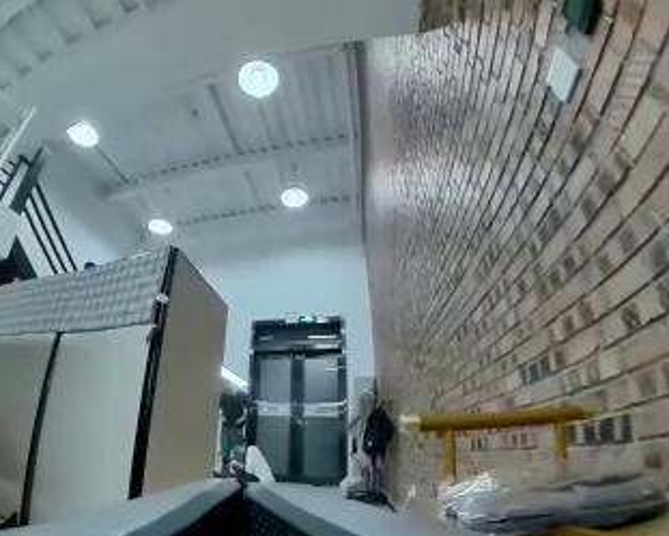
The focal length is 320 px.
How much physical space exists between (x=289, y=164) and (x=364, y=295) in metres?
2.873

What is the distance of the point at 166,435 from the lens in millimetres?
1351

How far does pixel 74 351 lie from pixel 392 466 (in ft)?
10.389

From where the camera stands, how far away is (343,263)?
670.2 centimetres

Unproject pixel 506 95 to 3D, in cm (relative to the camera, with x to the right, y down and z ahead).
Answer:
(51.3, -50.1, 90.8)

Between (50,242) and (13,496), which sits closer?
(13,496)

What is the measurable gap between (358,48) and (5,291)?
183.63 inches

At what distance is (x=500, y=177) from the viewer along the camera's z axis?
103.9 cm

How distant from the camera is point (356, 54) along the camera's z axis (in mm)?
4200

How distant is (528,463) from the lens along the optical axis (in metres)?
0.799

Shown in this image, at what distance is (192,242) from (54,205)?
10.936ft

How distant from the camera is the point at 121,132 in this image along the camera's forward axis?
4.835 m

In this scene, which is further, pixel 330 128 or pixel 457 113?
pixel 330 128

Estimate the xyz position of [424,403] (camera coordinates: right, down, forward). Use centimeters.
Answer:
(62.5, 86.7, 206.0)

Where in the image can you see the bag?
(568, 506)

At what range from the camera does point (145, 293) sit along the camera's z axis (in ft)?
5.117

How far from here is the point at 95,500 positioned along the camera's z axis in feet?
3.351
